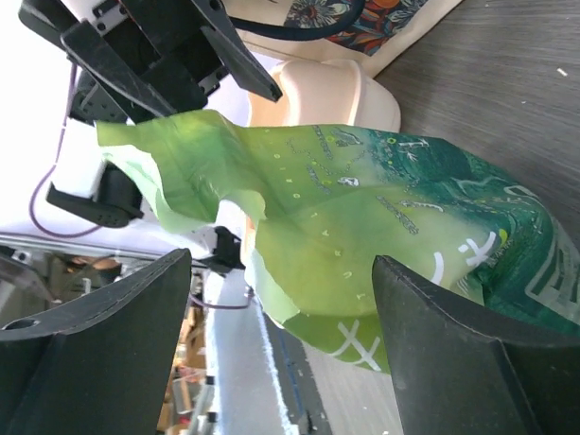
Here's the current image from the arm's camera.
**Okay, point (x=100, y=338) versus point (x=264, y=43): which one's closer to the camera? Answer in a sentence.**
Between point (x=100, y=338) and point (x=264, y=43), the one closer to the camera is point (x=100, y=338).

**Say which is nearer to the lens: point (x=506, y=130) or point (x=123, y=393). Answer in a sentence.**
When point (x=506, y=130) and point (x=123, y=393) are compared by distance to the camera, the closer is point (x=123, y=393).

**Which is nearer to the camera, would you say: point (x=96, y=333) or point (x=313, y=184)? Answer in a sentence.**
Of point (x=96, y=333) and point (x=313, y=184), the camera is closer to point (x=96, y=333).

